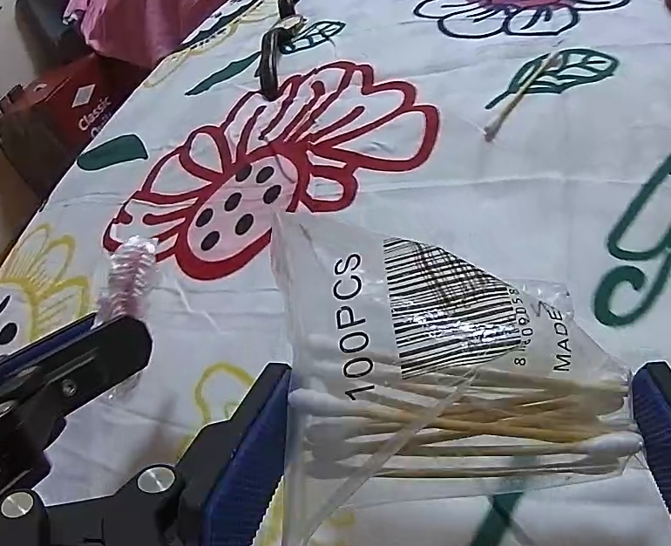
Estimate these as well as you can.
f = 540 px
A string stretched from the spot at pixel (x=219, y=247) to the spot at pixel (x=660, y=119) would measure 20.9 cm.
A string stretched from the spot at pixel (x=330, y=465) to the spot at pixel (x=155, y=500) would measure 4.0 cm.
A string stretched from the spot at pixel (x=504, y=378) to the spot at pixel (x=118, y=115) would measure 43.0 cm.
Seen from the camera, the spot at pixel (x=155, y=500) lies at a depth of 7.5 cm.
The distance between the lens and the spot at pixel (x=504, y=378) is 9.7 cm.
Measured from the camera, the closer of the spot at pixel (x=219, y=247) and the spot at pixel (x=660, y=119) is the spot at pixel (x=660, y=119).
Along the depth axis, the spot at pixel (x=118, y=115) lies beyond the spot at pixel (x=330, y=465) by 32.7 cm.
